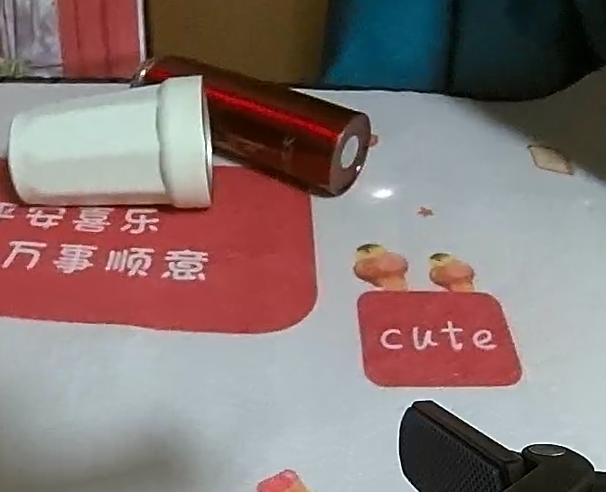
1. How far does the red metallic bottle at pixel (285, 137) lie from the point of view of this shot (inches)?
18.7 inches
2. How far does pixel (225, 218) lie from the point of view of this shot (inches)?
18.3 inches
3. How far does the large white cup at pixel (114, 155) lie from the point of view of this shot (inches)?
16.5 inches
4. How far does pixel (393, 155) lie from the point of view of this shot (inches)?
21.6 inches
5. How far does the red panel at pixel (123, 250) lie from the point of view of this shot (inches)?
16.9 inches
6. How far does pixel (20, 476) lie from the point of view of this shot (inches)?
11.4 inches
